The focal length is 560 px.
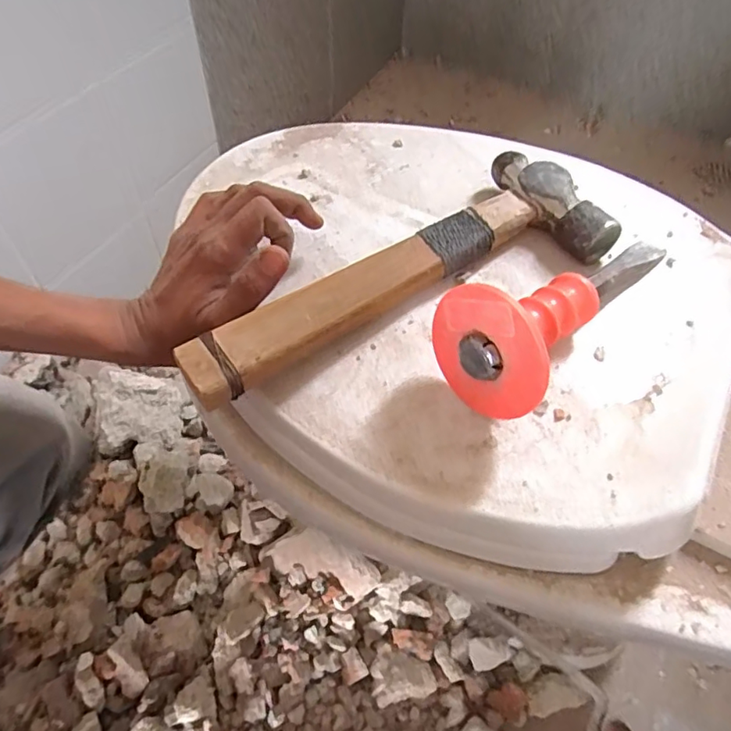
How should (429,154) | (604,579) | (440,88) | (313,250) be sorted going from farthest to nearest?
1. (440,88)
2. (429,154)
3. (313,250)
4. (604,579)

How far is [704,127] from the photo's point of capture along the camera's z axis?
52.00 inches

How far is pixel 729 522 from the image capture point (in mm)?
332

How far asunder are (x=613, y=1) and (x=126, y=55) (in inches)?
43.94

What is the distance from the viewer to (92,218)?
773 millimetres

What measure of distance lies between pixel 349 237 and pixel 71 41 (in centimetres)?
50.8

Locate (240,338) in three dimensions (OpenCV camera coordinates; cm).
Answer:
(-7.2, -1.6, 32.5)

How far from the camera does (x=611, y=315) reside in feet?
1.21

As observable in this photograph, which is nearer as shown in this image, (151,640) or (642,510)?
(642,510)

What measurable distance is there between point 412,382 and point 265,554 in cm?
36.9

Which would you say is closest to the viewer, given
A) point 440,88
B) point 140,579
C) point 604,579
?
point 604,579

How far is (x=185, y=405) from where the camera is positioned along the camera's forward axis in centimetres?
78.0

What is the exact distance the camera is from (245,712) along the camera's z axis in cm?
53.4

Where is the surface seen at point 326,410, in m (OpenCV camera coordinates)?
(-0.024, 0.027, 0.341)

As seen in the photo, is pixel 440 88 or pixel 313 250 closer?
pixel 313 250

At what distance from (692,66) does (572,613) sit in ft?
4.55

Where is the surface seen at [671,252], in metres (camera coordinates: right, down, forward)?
(0.223, -0.082, 0.408)

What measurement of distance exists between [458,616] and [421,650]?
56 mm

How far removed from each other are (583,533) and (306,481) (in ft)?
0.53

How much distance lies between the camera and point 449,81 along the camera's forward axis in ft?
4.41

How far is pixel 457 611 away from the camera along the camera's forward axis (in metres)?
0.61

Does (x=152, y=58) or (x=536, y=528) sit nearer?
(x=536, y=528)

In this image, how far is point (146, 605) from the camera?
2.063 ft
